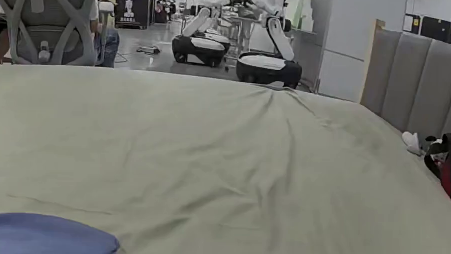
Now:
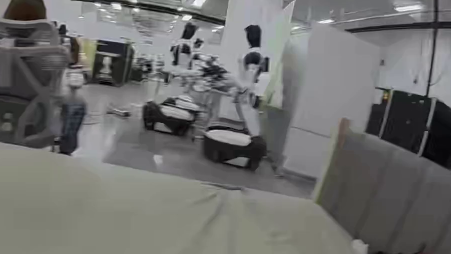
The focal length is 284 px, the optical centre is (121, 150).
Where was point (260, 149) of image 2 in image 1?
[295, 73]
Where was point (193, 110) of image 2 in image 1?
[224, 42]
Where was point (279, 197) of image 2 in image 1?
[323, 97]
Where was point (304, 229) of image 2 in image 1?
[353, 121]
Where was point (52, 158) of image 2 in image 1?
[96, 70]
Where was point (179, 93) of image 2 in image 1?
[207, 26]
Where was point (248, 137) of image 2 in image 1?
[282, 61]
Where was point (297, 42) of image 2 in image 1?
out of view
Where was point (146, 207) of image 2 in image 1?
[199, 98]
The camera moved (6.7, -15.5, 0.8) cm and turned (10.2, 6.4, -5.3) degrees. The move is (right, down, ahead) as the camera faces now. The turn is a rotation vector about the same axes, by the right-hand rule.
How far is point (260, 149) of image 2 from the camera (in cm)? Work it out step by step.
In image 1: (295, 73)
Lens distortion: too large to triangulate
Depth ≈ 274.9 cm
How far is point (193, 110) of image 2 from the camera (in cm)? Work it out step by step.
In image 1: (224, 42)
Lens distortion: too large to triangulate
Depth ≈ 402.7 cm
